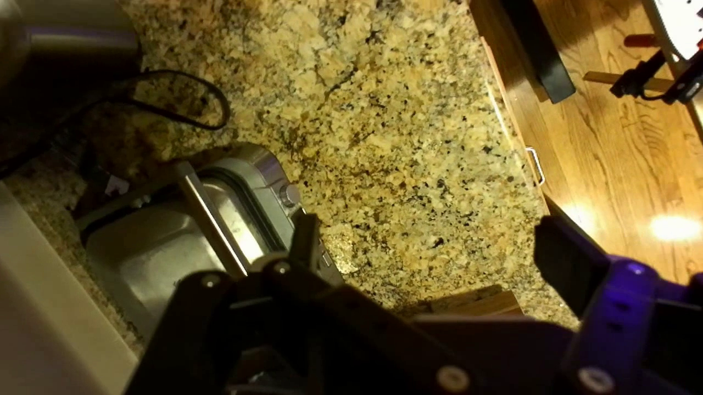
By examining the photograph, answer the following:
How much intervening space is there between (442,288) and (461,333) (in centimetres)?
59.2

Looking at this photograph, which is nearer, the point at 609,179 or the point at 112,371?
the point at 112,371

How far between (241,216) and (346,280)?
0.756 feet

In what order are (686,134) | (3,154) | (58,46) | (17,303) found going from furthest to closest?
(686,134) > (3,154) > (17,303) > (58,46)

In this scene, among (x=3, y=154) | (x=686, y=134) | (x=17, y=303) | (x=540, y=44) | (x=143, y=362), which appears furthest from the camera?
(x=686, y=134)

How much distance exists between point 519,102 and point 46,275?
1465mm

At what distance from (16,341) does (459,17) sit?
69.1 centimetres

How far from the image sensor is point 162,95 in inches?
23.70

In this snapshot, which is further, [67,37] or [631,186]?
[631,186]

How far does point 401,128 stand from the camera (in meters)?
0.582

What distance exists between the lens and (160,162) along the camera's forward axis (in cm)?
63.7

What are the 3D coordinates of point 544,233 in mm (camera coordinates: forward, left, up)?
(154, -73, -13)

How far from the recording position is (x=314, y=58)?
56.2 cm

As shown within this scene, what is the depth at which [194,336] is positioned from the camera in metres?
0.088

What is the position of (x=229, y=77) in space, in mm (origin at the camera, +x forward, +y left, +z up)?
(582, 180, 176)

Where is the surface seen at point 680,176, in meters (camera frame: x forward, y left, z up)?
(1.517, -1.227, 0.083)

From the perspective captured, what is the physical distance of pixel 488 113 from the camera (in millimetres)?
565

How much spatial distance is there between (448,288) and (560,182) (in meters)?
1.138

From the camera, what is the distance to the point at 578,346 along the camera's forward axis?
77 millimetres

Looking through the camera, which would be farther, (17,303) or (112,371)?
(112,371)

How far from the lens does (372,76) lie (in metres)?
0.562

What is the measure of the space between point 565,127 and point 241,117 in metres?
1.318

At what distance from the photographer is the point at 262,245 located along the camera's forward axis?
0.535 meters
